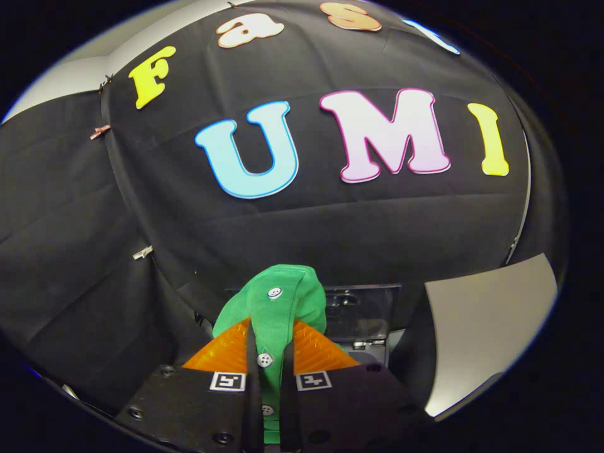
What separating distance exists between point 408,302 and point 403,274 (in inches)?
7.85

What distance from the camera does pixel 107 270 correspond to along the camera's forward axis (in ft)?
1.831

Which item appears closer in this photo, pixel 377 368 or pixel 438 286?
pixel 377 368

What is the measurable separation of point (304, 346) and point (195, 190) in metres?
0.742

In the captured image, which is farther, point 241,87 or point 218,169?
point 218,169

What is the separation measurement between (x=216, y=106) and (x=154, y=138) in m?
0.318

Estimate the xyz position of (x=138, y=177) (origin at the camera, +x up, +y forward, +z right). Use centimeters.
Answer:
(26.5, 68.2, -71.2)

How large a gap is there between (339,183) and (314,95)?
0.317m

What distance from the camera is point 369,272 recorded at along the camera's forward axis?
733mm

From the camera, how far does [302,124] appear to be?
0.534m

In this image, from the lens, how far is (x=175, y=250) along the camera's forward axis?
2.728 feet

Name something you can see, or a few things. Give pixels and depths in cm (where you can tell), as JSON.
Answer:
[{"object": "pale grey board", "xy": [487, 327]}, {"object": "small square black-and-white marker", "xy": [228, 381], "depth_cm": 5.4}, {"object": "washing machine", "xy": [368, 308]}, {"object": "green garment", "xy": [274, 302], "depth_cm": 13.4}, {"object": "black cloth wall", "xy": [53, 251]}]

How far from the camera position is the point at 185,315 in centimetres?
92.8

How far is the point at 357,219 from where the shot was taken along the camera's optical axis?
649 mm

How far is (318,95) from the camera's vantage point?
47.9 cm

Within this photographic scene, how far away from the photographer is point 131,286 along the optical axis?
25.98 inches

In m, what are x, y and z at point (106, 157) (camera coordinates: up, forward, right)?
(0.395, 0.575, -0.884)

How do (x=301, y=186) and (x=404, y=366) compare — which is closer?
(x=404, y=366)
